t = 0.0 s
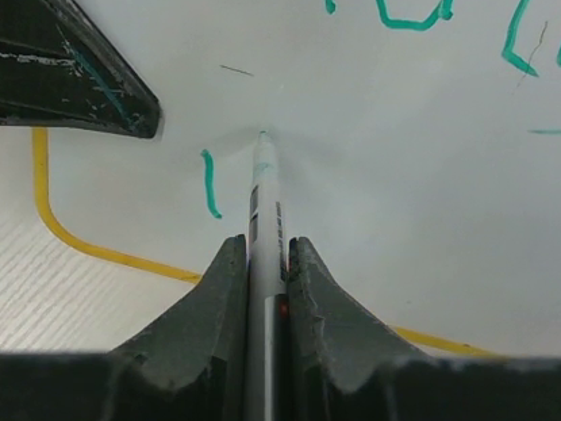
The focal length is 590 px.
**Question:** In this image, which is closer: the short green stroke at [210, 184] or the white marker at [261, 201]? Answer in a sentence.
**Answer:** The white marker is in front.

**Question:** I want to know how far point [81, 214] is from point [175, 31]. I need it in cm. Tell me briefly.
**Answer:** Straight line: 9.8 cm.

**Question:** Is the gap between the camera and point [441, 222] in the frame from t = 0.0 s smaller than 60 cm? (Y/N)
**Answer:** Y

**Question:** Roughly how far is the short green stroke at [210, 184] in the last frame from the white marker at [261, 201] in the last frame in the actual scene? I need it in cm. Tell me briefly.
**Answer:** Best guess: 7.0 cm.

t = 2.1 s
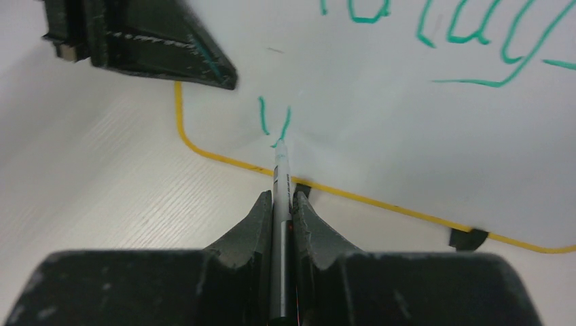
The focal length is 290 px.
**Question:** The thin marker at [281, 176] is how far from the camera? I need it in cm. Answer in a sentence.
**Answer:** It's about 15.9 cm away.

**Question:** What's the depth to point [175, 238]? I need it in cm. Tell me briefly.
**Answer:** 25.7 cm or so.

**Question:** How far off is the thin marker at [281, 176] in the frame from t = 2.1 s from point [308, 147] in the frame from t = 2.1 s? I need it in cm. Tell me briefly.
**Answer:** 7.9 cm

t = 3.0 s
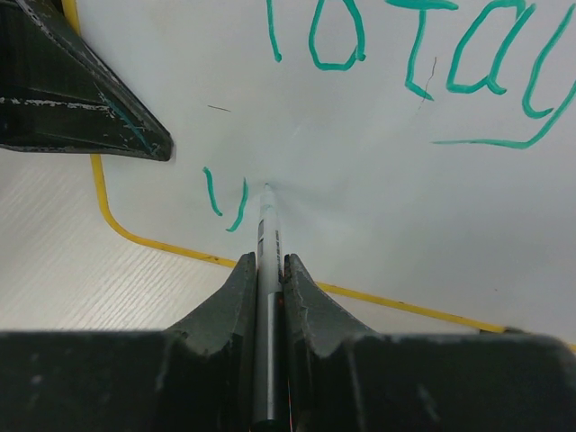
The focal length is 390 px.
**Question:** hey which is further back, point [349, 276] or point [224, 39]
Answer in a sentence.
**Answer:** Point [349, 276], it's more distant.

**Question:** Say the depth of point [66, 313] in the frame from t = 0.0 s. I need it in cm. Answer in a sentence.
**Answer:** It's about 26.8 cm away.

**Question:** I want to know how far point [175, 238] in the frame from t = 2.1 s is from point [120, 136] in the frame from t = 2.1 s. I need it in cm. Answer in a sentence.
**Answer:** It comes to 10.9 cm.

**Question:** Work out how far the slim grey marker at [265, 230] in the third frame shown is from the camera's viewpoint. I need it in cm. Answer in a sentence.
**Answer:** Its depth is about 16.2 cm.

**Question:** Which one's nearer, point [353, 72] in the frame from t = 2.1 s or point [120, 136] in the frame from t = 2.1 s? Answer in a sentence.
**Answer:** Point [353, 72] in the frame from t = 2.1 s is in front.

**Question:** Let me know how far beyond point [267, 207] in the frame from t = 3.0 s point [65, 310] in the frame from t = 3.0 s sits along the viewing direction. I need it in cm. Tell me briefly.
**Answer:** By about 7.0 cm.

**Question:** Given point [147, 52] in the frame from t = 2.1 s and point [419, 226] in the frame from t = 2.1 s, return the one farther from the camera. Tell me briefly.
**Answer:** Looks like point [419, 226] in the frame from t = 2.1 s.

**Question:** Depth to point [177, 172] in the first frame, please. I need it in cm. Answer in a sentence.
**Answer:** The depth is 22.6 cm.

